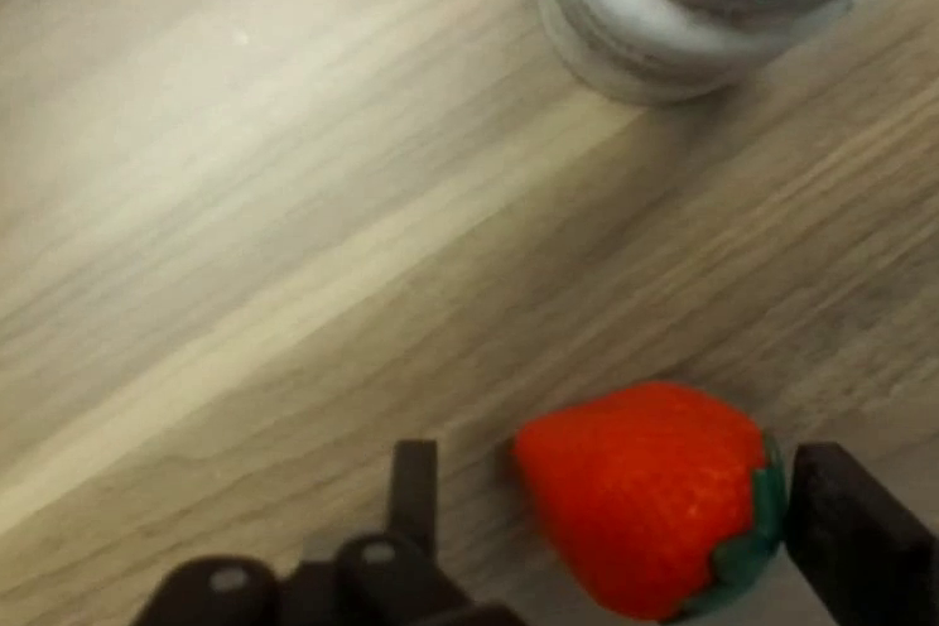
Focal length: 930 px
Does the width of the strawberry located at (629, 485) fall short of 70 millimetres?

yep

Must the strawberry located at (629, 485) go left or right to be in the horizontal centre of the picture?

left

